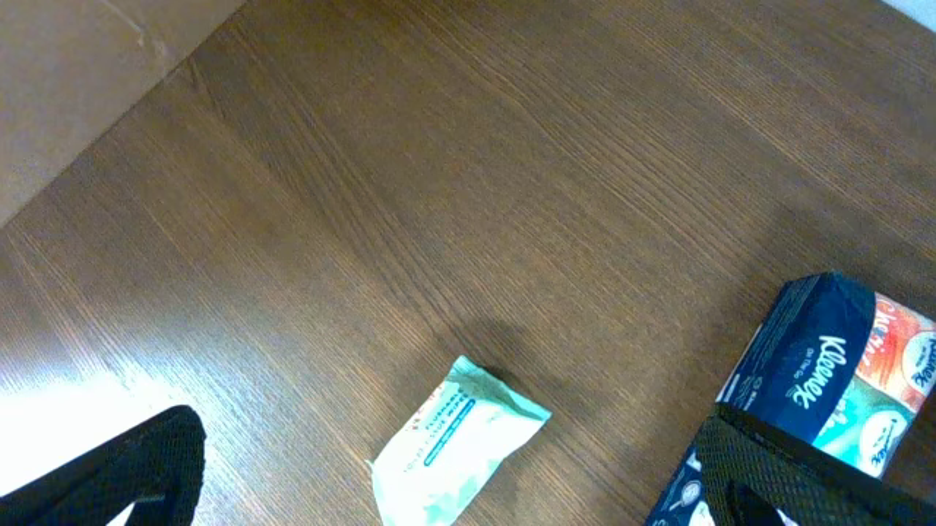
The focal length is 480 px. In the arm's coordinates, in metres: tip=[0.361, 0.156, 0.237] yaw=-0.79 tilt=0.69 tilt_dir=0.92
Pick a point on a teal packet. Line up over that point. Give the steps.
Teal packet: pixel (476, 421)
Where the gripper would land: (503, 393)
Offset right in the image ~ -0.017 m
Offset up in the image ~ -0.017 m
Image right, in the arm's axes = (cos(yaw), sin(yaw)) = (cos(-0.79), sin(-0.79)) = (0.704, -0.710)
Image up, in the arm's axes = (-sin(yaw), cos(yaw)) = (0.710, 0.704)
Move = offset right * image right + offset up * image up = -0.017 * (0.704, -0.710) + (-0.017) * (0.710, 0.704) = (-0.024, 0.000) m
New position = tip + move = (0.361, 0.156) + (-0.024, 0.000) = (0.337, 0.156) m
Length of the move = sqrt((-0.024)**2 + 0.000**2) = 0.024 m
Already lined up (within 0.02 m)? 0.024 >= 0.02, so no
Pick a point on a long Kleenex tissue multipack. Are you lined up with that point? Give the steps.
Long Kleenex tissue multipack: pixel (834, 377)
Where the gripper would land: (503, 393)
Offset right in the image ~ 0.182 m
Offset up in the image ~ 0.011 m
Image right, in the arm's axes = (cos(yaw), sin(yaw)) = (cos(-0.79), sin(-0.79)) = (0.704, -0.710)
Image up, in the arm's axes = (-sin(yaw), cos(yaw)) = (0.710, 0.704)
Move = offset right * image right + offset up * image up = 0.182 * (0.704, -0.710) + 0.011 * (0.710, 0.704) = (0.136, -0.121) m
New position = tip + move = (0.361, 0.156) + (0.136, -0.121) = (0.497, 0.035) m
Length of the move = sqrt(0.136**2 + (-0.121)**2) = 0.182 m
Lined up (within 0.02 m)? 0.182 >= 0.02, so no
